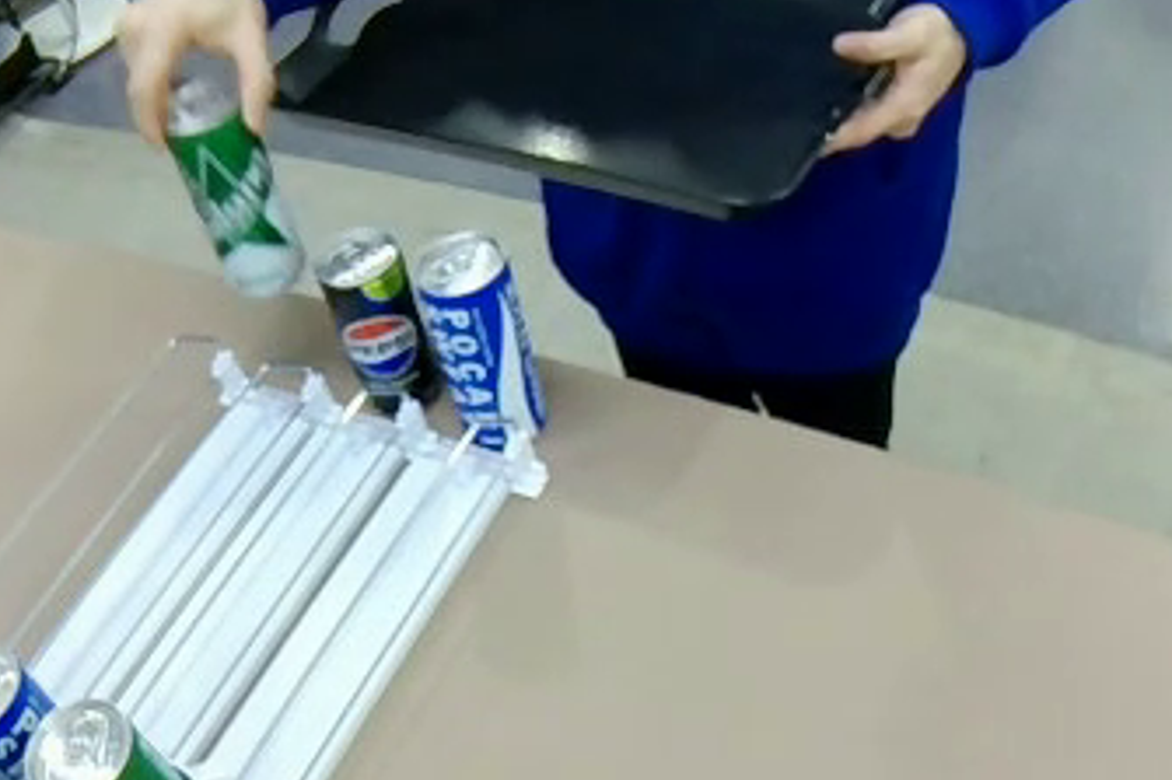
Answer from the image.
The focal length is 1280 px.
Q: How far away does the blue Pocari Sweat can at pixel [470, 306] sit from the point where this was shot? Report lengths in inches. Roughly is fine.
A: 27 in.
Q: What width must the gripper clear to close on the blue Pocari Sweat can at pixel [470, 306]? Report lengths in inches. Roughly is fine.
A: The blue Pocari Sweat can at pixel [470, 306]: about 2 in.
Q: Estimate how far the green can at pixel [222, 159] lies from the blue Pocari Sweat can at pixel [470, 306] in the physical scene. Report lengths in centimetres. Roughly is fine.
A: Around 17 cm, point to point.
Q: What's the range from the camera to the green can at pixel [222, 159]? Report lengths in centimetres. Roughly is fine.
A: Roughly 68 cm from the viewpoint.
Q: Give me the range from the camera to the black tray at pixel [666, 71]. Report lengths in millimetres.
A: I'd say 778 mm.
